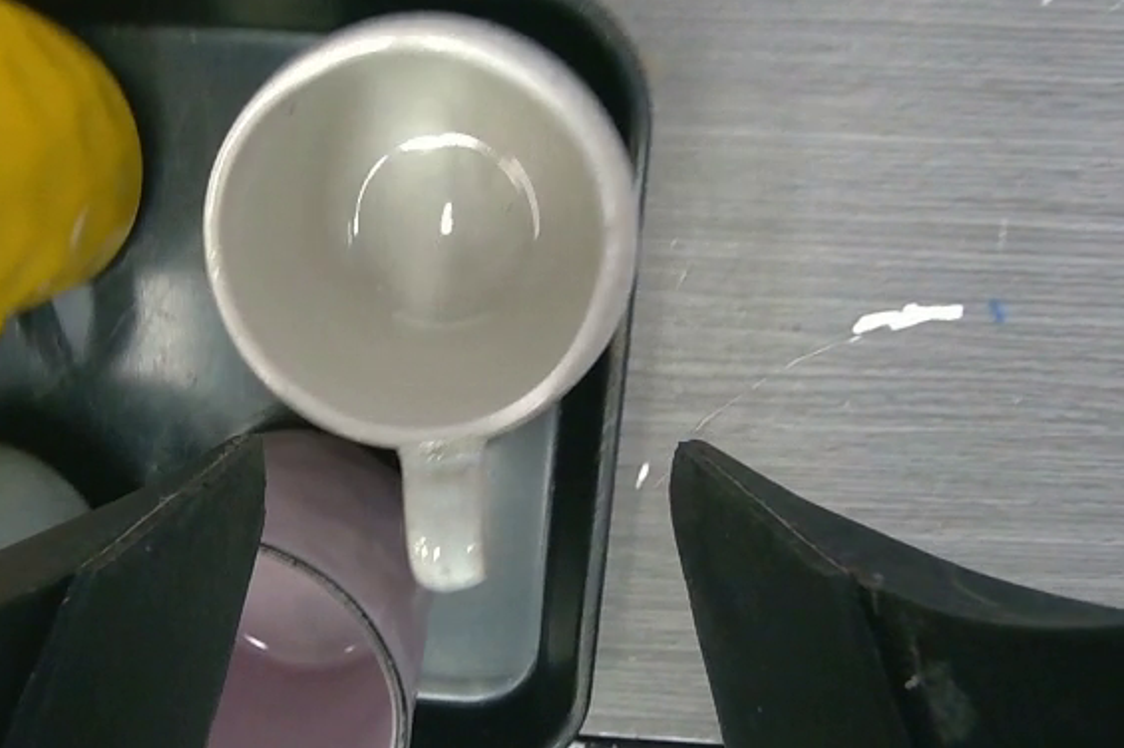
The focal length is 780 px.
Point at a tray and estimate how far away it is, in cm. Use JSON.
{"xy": [118, 382], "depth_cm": 24.4}
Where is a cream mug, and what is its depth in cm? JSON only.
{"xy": [422, 203], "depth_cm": 22.7}
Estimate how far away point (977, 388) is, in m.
0.234
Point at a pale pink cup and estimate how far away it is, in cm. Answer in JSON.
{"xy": [313, 723], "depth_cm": 21.1}
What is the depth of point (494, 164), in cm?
22.1
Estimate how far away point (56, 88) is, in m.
0.180
